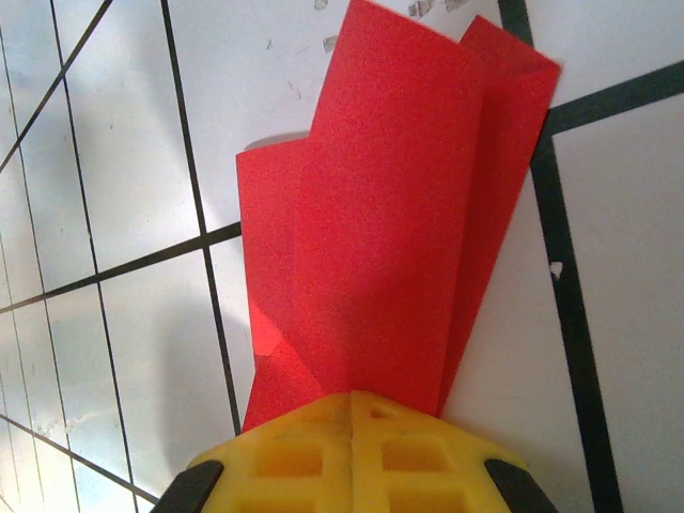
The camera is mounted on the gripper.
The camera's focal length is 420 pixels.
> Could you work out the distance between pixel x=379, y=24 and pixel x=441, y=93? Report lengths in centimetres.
1.7 centimetres.
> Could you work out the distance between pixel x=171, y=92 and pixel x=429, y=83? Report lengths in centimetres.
10.0 centimetres.
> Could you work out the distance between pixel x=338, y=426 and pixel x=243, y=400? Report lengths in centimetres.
6.1 centimetres.
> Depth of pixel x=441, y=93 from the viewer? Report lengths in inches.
2.7 inches.
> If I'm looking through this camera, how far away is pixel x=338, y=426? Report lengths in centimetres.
7.4 centimetres.
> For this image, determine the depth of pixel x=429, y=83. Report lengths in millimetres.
68 millimetres.
